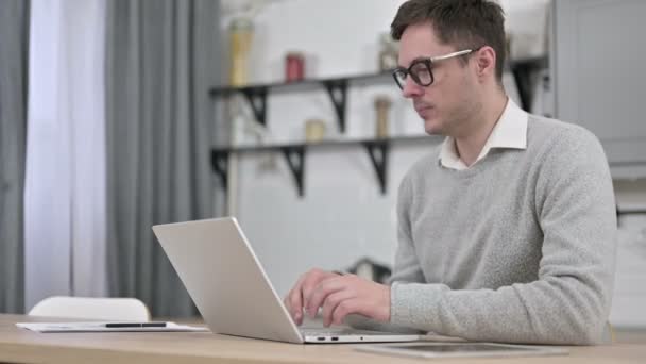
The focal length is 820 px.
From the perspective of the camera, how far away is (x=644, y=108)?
2.76 m

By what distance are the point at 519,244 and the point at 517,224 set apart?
0.12ft

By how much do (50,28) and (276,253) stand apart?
4.58 feet

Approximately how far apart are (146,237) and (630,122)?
6.14 feet

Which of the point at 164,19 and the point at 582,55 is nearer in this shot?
the point at 582,55

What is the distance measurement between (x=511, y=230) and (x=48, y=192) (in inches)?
75.2

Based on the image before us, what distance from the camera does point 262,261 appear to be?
3.72 metres

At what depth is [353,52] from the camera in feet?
11.8

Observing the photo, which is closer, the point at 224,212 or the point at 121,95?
the point at 121,95

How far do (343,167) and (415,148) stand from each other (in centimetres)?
35

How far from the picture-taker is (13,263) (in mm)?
2686

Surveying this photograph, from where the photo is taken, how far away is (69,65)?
3.02 m

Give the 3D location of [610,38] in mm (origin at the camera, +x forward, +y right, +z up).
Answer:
(2826, 990, 492)

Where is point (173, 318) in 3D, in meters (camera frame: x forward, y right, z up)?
(3.35, -0.61, -0.56)

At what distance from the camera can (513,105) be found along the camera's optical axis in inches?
64.9

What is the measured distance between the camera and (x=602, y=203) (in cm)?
129

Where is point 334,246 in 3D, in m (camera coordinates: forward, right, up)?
(3.55, 0.05, -0.28)

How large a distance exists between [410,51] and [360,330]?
0.56m

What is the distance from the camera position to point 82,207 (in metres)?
2.99

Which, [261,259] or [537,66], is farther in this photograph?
[261,259]

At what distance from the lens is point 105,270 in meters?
3.08

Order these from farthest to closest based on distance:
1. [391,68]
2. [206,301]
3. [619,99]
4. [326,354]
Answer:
[391,68] → [619,99] → [206,301] → [326,354]

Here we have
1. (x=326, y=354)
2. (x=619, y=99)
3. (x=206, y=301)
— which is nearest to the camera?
(x=326, y=354)
